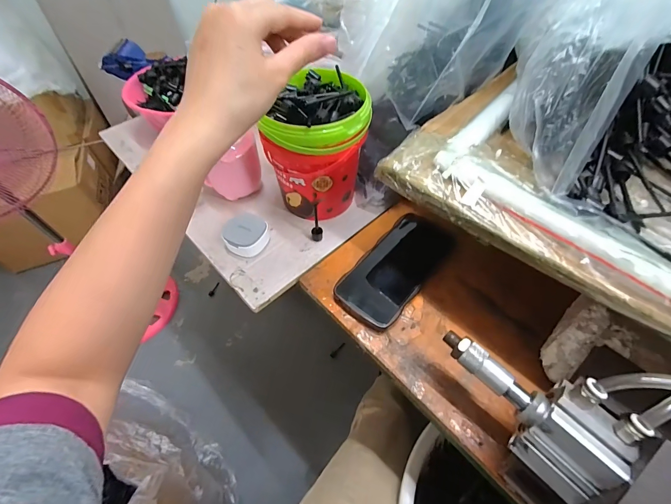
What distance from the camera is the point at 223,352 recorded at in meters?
1.08

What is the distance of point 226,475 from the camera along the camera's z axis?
29.37 inches

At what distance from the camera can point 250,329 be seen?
112.1 centimetres

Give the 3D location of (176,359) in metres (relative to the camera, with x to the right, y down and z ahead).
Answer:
(-0.513, 0.348, 1.057)

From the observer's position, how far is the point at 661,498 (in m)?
0.20

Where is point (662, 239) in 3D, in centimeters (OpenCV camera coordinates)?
(25.2, -0.9, 25.2)

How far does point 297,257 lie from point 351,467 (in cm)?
31.0

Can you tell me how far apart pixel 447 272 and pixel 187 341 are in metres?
0.98

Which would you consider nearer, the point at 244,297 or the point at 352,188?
the point at 244,297

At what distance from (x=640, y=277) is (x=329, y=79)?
373mm

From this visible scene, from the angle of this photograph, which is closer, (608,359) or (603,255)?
(603,255)

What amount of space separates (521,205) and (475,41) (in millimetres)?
225

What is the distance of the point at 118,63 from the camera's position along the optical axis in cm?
62.6

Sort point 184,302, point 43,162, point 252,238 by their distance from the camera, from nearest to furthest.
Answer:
point 252,238 → point 43,162 → point 184,302

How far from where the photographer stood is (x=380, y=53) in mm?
479

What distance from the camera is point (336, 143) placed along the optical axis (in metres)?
0.36

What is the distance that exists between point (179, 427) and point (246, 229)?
1.937 feet

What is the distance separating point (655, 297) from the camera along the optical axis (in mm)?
226

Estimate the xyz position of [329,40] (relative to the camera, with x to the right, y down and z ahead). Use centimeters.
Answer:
(-0.5, -16.1, 24.9)

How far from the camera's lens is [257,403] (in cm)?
102.4

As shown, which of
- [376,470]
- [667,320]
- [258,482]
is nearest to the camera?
[667,320]

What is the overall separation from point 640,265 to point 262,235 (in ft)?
1.21
